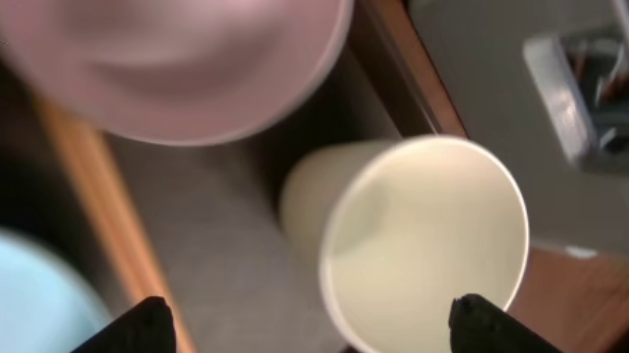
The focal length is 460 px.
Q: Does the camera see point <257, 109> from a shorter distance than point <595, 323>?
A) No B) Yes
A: B
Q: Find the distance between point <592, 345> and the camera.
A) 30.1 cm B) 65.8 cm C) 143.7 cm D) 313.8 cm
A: A
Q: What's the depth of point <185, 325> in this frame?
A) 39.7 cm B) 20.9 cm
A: B
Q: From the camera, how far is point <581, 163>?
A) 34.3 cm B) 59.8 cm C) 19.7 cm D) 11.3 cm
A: C
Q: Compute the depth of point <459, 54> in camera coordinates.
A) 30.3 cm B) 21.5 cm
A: B
